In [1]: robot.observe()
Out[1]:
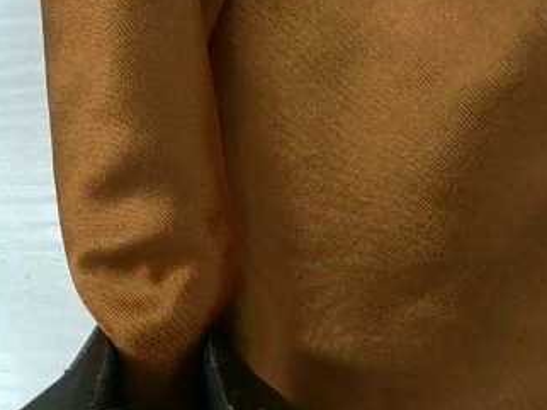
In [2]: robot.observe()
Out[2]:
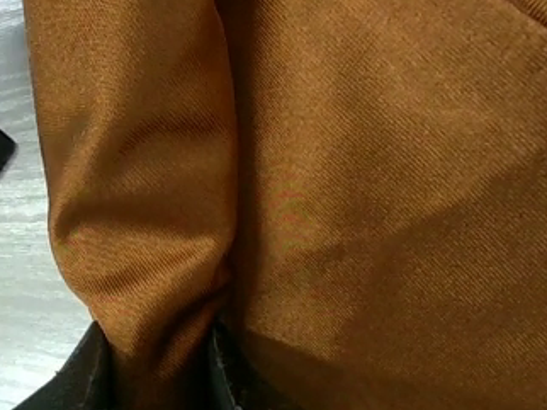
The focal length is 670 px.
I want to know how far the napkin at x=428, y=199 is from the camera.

about 11.6 centimeters

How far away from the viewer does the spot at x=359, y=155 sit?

about 12.0 centimeters

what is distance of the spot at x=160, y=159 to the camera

about 12.0 centimeters

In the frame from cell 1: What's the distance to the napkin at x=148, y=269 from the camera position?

about 12.5 centimeters

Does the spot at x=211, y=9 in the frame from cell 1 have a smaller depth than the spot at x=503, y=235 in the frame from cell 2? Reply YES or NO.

NO

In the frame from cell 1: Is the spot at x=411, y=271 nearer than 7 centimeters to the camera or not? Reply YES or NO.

NO

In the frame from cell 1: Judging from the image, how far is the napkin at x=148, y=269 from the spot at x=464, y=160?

about 6.1 centimeters

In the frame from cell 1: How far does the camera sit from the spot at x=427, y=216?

about 12.8 centimeters

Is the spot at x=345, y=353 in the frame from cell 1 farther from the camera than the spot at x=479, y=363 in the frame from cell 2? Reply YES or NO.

YES

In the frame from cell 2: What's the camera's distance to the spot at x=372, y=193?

about 12.0 centimeters

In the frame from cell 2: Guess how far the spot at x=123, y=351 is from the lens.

about 12.3 centimeters

